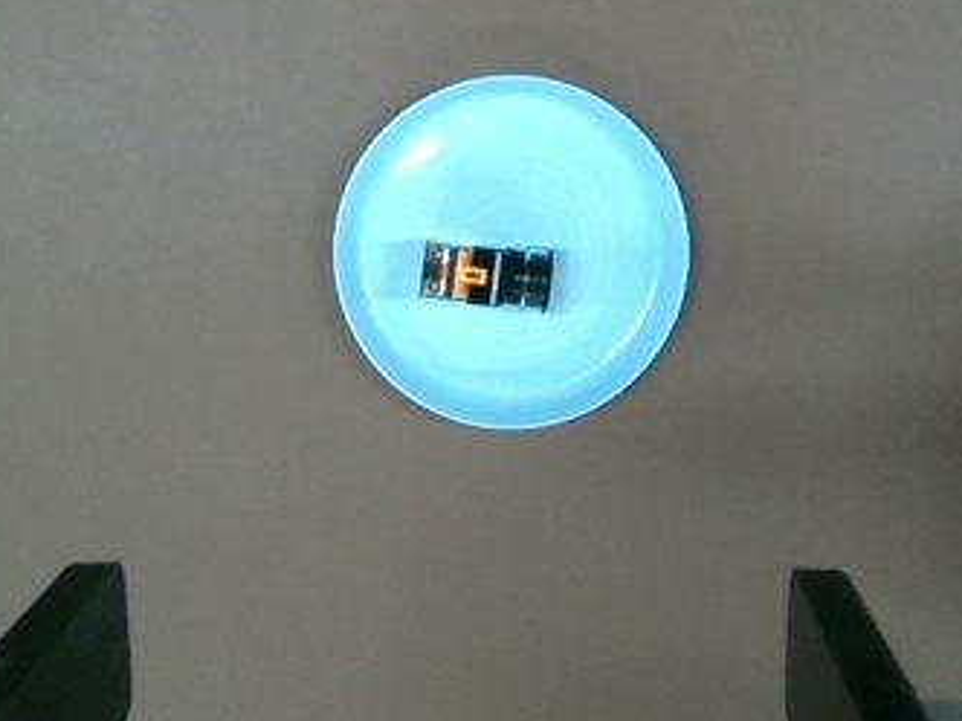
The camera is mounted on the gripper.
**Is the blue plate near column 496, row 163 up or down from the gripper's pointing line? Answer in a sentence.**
It's up in the gripper's frame.

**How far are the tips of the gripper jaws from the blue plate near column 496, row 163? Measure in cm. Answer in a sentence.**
It measures 44.6 centimetres.

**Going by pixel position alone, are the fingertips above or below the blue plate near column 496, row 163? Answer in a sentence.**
The fingertips appear below the blue plate near column 496, row 163 in the frame.

